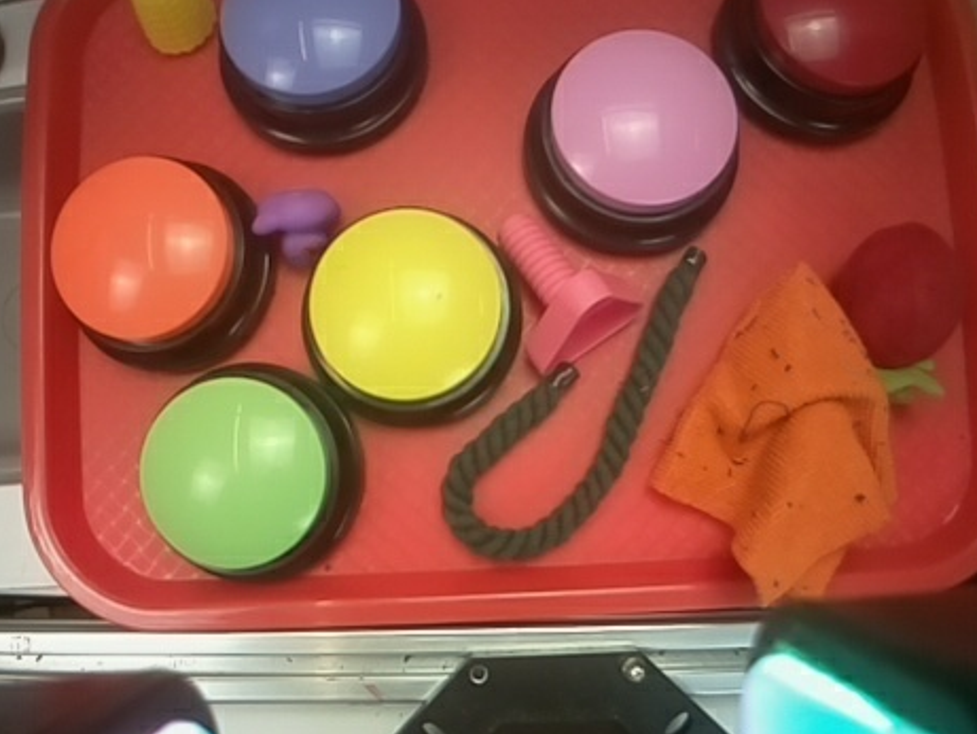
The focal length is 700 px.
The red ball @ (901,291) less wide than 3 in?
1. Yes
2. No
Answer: 1. Yes
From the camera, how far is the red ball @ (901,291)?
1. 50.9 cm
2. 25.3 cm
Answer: 2. 25.3 cm
